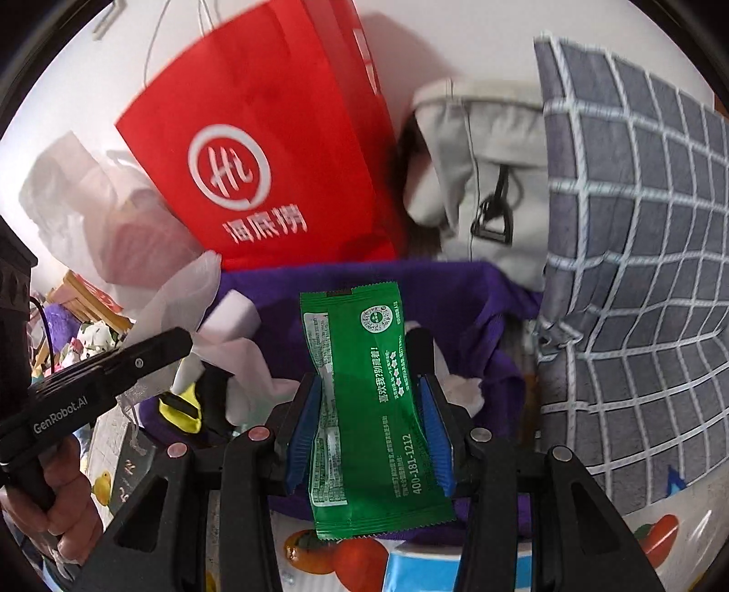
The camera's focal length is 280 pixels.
### What's the z-distance of the spot at pixel (x=285, y=328) from the camera in mm? Roughly is fine. Use a full sentence.
Looking through the camera, the spot at pixel (x=285, y=328) is about 274 millimetres away.

### What's the z-distance of the spot at pixel (x=182, y=322) from the camera in mm? Roughly is fine. Use a full sentence.
Looking through the camera, the spot at pixel (x=182, y=322) is about 157 millimetres away.

### What's the z-distance of the spot at pixel (x=439, y=539) from the camera in mm? Roughly is fine. Use a full sentence.
Looking through the camera, the spot at pixel (x=439, y=539) is about 110 millimetres away.

### What's the z-distance of the spot at pixel (x=474, y=337) from the camera in mm? Roughly is fine. Use a full sentence.
Looking through the camera, the spot at pixel (x=474, y=337) is about 191 millimetres away.

